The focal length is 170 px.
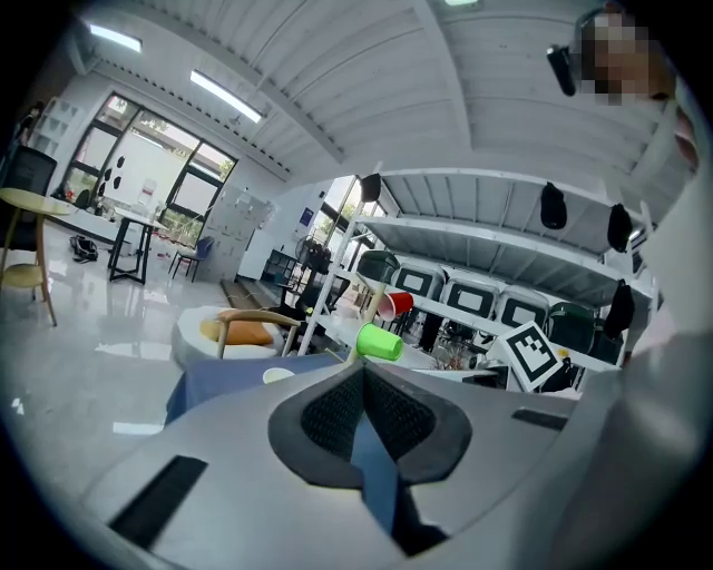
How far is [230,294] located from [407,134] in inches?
132.21

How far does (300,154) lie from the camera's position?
2648 millimetres

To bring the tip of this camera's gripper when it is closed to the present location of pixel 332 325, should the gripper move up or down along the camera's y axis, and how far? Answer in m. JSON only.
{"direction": "down", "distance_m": 0.233}

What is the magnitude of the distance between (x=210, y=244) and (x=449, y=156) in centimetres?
362.7

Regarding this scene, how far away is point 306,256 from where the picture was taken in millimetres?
4165

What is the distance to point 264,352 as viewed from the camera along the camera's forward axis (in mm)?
1042

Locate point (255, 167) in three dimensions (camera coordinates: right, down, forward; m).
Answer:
(-2.261, -2.486, 2.857)

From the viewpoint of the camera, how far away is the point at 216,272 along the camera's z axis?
2.607m

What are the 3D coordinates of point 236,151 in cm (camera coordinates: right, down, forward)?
(-255.2, -269.9, 246.4)

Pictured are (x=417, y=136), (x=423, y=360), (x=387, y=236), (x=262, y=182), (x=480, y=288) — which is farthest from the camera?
(x=262, y=182)

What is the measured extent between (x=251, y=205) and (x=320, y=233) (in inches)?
92.15

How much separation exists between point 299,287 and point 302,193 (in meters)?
2.441

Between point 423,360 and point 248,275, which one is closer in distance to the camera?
point 423,360

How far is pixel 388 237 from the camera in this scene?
136.7cm

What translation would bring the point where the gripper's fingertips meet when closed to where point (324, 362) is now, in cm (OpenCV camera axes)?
(-14.1, 24.3, 47.1)

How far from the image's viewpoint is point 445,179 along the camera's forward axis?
3.205 feet

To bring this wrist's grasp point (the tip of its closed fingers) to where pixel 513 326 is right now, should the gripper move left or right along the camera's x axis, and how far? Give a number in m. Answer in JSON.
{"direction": "right", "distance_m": 0.762}

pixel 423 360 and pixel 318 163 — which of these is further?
pixel 318 163

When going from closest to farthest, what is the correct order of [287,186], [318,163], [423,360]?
[423,360], [318,163], [287,186]

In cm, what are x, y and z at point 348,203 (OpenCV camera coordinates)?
(-43.2, -274.2, 546.5)

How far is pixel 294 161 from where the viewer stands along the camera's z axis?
2.958m

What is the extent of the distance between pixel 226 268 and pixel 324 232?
305.3 centimetres

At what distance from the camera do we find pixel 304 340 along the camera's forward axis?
1166 millimetres

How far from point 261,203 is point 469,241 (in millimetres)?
3636

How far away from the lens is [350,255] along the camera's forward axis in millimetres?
6014

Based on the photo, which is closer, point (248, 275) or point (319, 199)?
point (248, 275)

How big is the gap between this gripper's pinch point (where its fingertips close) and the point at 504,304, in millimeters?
956
